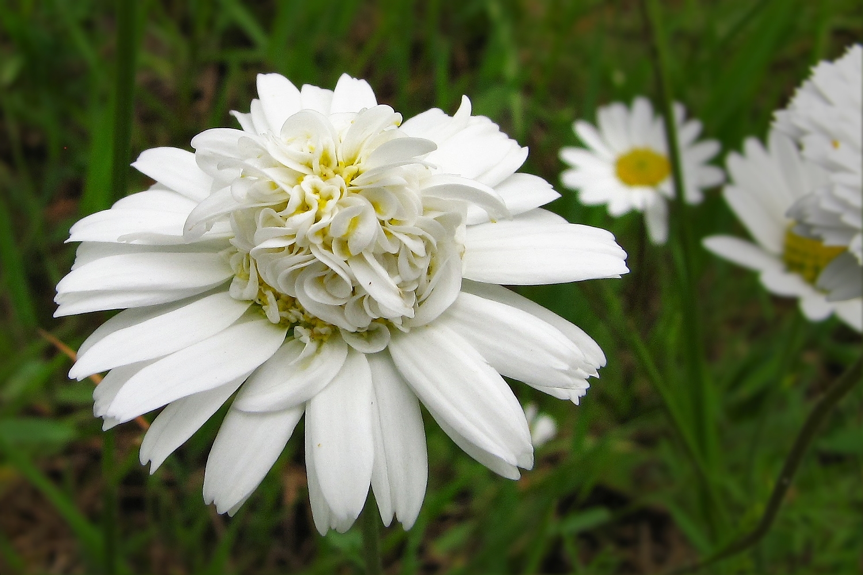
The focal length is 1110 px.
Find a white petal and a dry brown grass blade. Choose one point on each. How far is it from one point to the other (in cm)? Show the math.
White petal: pixel (199, 367), depth ≈ 9.6 cm
Dry brown grass blade: pixel (74, 357), depth ≈ 12.0 cm
Offset across the image ≈ 1.8 cm
Depth offset = 12.0 - 9.6 = 2.4 cm
Straight-line distance = √(offset across the image² + depth offset²) = √(1.8² + 2.4²) = 3.0 cm
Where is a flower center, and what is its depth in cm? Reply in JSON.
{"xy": [342, 229], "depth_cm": 9.7}
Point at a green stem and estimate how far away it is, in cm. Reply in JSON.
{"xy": [659, 386], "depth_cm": 13.8}
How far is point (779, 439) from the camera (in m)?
0.197
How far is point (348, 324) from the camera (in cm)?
10.0
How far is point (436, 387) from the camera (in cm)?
9.8
